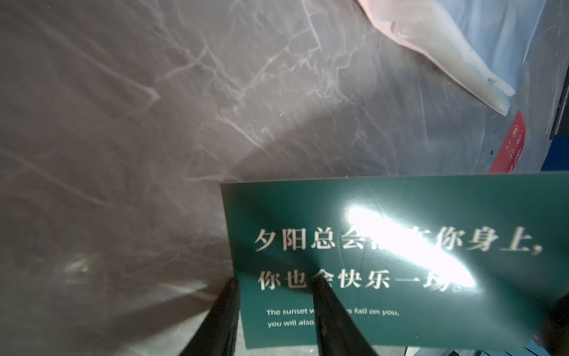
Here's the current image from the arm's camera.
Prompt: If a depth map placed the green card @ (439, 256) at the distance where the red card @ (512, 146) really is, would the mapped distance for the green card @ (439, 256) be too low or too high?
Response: Too high

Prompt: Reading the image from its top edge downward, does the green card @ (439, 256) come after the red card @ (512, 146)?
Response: Yes

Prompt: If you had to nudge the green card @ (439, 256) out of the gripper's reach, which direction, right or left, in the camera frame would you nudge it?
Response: Right

